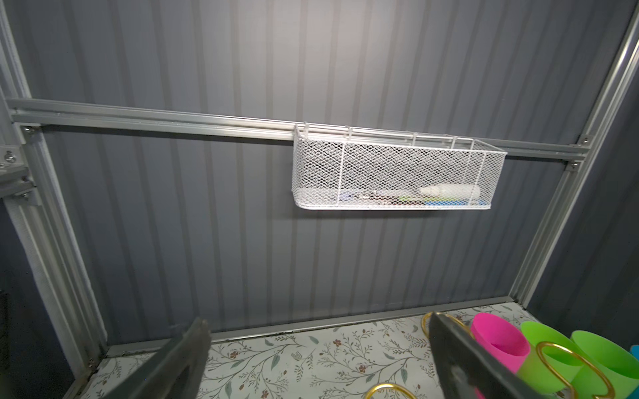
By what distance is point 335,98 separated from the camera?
0.436 meters

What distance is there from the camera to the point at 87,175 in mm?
393

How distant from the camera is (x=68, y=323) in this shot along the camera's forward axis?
0.440 metres

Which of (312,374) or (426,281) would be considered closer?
(312,374)

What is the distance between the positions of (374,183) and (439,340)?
12.69 inches

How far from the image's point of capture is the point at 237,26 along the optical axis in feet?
1.204

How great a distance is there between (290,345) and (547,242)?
80.3 cm

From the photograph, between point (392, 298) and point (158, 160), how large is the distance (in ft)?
2.175

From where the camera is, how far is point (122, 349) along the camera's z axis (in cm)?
49.8

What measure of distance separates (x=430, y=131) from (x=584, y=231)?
535 millimetres

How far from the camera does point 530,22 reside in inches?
18.15

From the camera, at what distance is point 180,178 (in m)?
0.427

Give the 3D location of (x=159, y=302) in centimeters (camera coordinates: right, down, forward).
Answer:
(-36.5, 21.8, 50.8)

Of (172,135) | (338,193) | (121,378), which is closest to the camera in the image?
(338,193)

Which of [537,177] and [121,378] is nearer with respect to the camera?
[121,378]

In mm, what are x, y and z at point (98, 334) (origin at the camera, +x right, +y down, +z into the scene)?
(-487, 276, 489)

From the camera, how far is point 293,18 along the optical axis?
378mm
